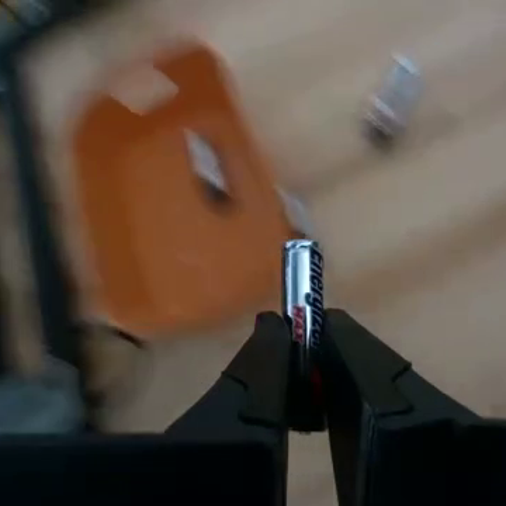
(1) Would the silvery battery at <394, 99> be narrow enough to fit between fingers spread 50mm apart?
a: No
b: Yes
Solution: b
(2) If the robot picked up the silvery-dark battery at <304, 260>, would it need to carry it left or right to reach the silvery battery at <394, 99>?
a: left
b: right
Solution: b
(3) With the silvery-dark battery at <304, 260> as the destination, does the silvery battery at <394, 99> travel closer to the camera or farther from the camera?
a: closer
b: farther
Solution: a
(4) To reach the silvery battery at <394, 99>, which vertical direction in the picture must the silvery-dark battery at <304, 260> travel?
a: down
b: up
Solution: b
